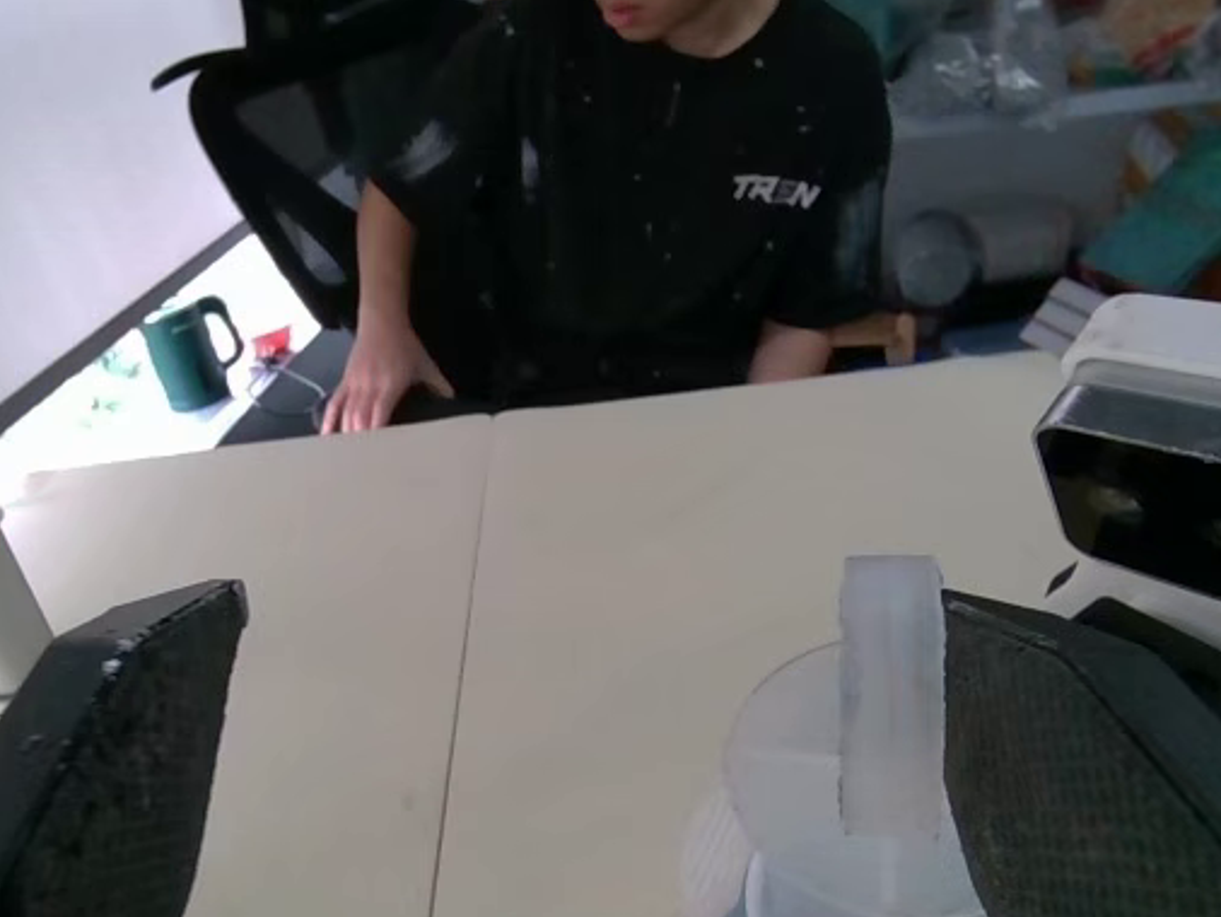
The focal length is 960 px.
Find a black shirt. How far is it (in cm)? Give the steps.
Position in the image: (650, 182)
Opposite edges: (377, 184), (881, 184)
Size in pixels = 881 − 377 = 504 px
Physical size ≈ 47.5 cm
Distance = focal length × physical size ÷ size in pixels = 960 × 47.5 ÷ 504 = 90.5 cm
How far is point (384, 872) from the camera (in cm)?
37.8
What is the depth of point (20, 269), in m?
1.083
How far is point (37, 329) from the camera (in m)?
1.105
